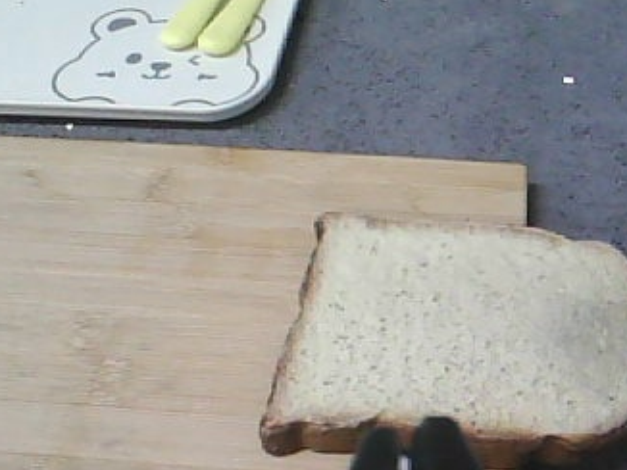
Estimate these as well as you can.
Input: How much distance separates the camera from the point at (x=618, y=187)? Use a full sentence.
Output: The range from the camera to the point at (x=618, y=187) is 44.7 centimetres.
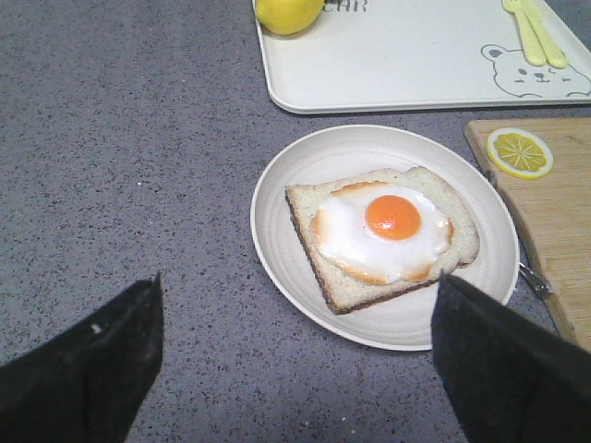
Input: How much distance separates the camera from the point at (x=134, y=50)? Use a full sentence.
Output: The range from the camera to the point at (x=134, y=50) is 47.3 centimetres.
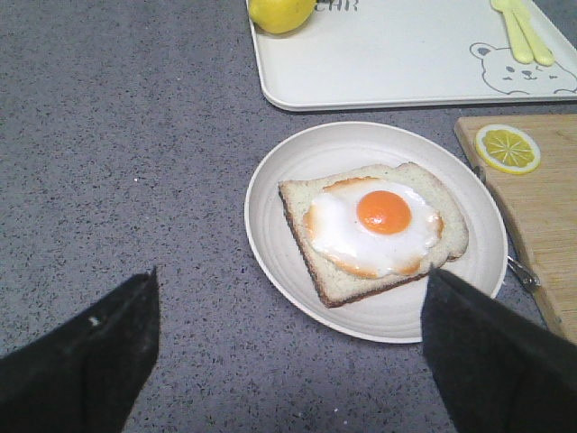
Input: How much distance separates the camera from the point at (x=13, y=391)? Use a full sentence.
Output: The range from the camera to the point at (x=13, y=391) is 6.1 centimetres.
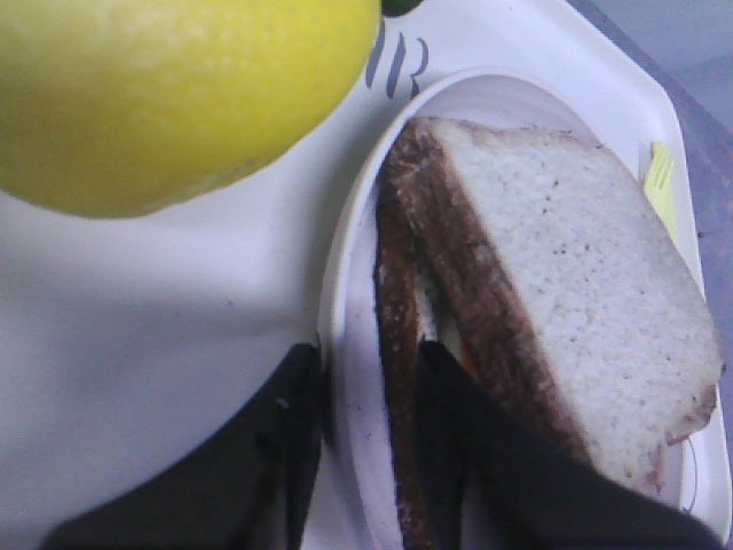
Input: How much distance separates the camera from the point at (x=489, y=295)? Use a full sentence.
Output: The range from the camera to the point at (x=489, y=295) is 14.2 centimetres.
